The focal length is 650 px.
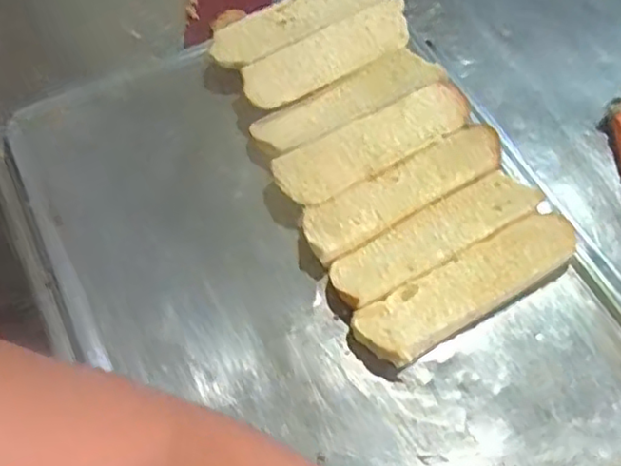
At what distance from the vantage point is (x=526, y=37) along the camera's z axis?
61.5cm

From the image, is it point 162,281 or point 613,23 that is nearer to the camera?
point 162,281

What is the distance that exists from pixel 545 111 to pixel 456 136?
0.143 m

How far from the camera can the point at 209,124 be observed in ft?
1.699

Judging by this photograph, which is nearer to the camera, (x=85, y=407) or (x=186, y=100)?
(x=85, y=407)

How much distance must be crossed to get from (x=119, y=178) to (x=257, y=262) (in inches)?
5.14

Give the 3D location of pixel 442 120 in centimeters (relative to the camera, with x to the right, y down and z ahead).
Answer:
(9.8, -8.3, 48.6)

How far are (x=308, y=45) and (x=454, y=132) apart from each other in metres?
0.136

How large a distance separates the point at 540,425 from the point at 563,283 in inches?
3.85

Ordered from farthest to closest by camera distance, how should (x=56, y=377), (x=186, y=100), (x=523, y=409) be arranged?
1. (x=186, y=100)
2. (x=523, y=409)
3. (x=56, y=377)

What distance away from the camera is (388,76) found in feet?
1.694

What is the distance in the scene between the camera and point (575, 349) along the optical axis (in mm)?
427

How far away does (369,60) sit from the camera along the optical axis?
1.726 ft

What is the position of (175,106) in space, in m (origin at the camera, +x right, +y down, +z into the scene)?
(-0.109, -0.102, 0.524)

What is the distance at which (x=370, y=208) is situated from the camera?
0.461 m

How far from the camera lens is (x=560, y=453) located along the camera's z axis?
396mm

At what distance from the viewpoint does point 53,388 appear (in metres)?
0.225

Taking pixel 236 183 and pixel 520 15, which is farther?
pixel 520 15

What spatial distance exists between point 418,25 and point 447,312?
317mm

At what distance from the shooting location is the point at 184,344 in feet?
1.386

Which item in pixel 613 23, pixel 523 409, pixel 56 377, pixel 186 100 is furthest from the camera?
pixel 613 23

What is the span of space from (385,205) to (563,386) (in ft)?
0.540

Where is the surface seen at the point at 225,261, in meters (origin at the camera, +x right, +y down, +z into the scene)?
(-0.060, 0.020, 0.461)
